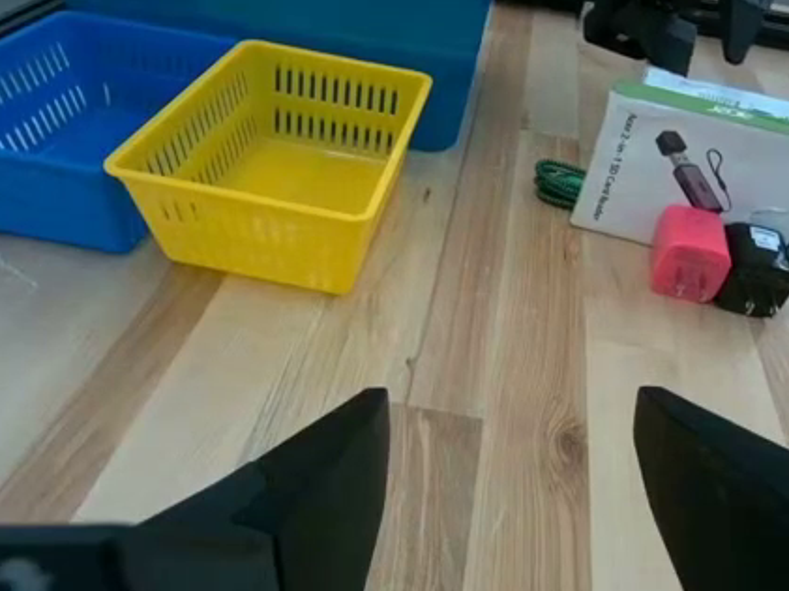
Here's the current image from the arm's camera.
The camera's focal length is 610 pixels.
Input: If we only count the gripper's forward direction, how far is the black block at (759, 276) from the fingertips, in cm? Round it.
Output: 19 cm
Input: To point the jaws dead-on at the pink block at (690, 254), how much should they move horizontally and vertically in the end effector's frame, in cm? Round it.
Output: right: 10 cm, then down: 2 cm
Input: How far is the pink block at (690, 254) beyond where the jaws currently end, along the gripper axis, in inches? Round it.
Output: 8 in
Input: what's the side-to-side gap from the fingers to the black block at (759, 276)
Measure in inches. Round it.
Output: right: 5 in
